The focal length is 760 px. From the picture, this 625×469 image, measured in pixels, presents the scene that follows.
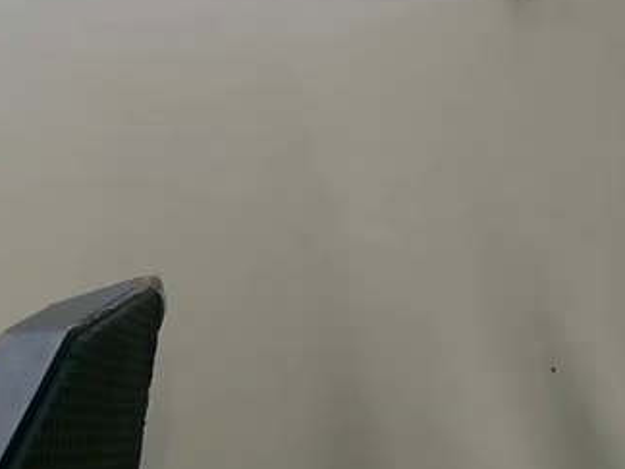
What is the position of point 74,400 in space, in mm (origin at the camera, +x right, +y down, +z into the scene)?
(-22, 16, 73)

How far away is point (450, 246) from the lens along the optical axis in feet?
0.534

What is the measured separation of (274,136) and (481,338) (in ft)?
0.233

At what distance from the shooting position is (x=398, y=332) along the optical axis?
0.151 metres

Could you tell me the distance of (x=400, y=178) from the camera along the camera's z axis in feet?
0.574

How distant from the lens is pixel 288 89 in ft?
0.637

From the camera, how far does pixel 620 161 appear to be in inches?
6.86

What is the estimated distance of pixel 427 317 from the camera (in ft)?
0.502

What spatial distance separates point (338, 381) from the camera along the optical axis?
0.476 ft

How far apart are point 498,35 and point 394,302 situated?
9.1 cm

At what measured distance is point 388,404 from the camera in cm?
14.2

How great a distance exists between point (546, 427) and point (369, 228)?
0.056 metres

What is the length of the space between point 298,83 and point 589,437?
4.35 inches

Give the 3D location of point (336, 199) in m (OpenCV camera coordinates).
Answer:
(0.006, -0.008, 0.172)

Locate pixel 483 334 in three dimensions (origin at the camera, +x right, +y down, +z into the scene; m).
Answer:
(0.034, 0.020, 0.150)

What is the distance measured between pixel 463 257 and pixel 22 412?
11.1 cm

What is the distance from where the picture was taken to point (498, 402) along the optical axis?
0.464 feet
